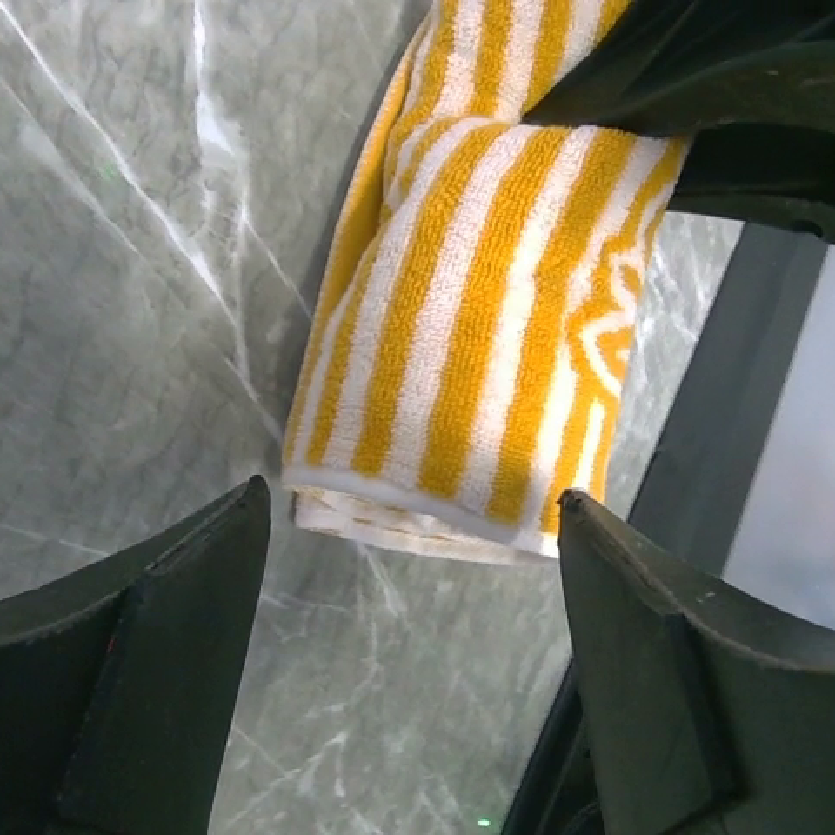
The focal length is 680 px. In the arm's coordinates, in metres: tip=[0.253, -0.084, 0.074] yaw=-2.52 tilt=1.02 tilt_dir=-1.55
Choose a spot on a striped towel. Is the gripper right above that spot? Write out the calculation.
Striped towel: pixel (456, 399)
Where the gripper would land: (392, 497)
Error right in the image ≈ 0.013 m
Error up in the image ≈ 0.021 m
Image right, in the arm's axes = (cos(yaw), sin(yaw)) = (cos(-2.52), sin(-2.52)) = (-0.813, -0.582)
Image up, in the arm's axes = (-sin(yaw), cos(yaw)) = (0.582, -0.813)
Move = error right * image right + error up * image up = 0.013 * (-0.813, -0.582) + 0.021 * (0.582, -0.813) = (0.002, -0.025) m
New position = tip + move = (0.253, -0.084) + (0.002, -0.025) = (0.255, -0.109) m
Distance to move = sqrt(0.002^2 + (-0.025)^2) = 0.025 m
Lined up (within 0.02 m)? 0.025 >= 0.02, so no
